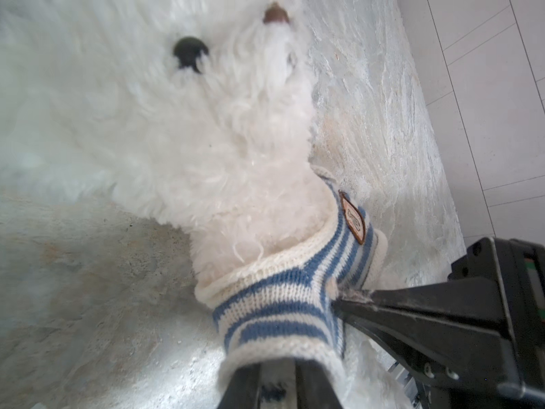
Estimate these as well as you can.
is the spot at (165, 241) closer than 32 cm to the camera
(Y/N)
Y

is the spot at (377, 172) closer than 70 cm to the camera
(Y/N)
Y

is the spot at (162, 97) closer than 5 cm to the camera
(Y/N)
N

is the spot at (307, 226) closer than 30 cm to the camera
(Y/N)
Y

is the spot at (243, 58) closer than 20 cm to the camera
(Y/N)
Y

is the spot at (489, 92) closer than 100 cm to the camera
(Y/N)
Y

